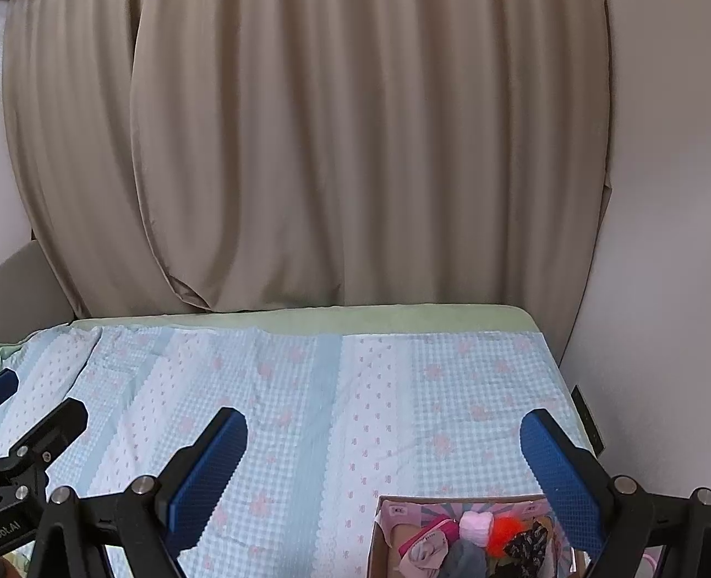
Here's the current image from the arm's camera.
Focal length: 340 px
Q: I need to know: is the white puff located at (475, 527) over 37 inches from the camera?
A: Nope.
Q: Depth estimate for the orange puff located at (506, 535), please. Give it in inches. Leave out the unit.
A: 14.8
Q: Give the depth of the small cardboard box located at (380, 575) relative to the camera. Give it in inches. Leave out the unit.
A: 14.3
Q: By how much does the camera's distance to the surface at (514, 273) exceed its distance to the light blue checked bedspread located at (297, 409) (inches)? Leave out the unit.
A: 9.3
